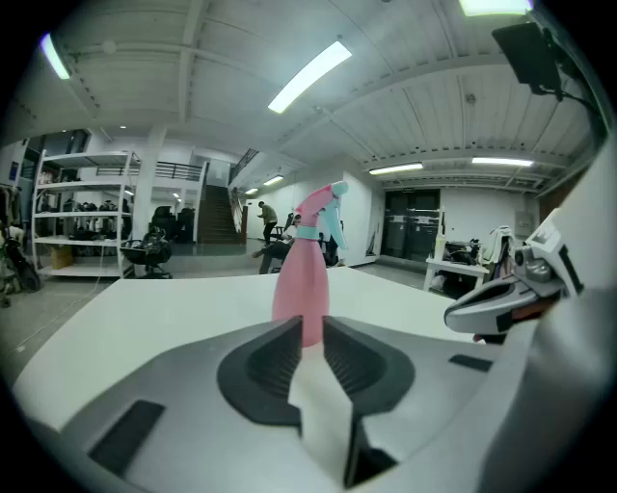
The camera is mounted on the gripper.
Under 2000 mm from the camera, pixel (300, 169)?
no
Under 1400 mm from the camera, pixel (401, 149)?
no
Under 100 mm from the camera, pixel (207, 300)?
no
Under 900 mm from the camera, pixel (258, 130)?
no
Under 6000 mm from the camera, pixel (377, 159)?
yes
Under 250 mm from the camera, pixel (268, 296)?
no
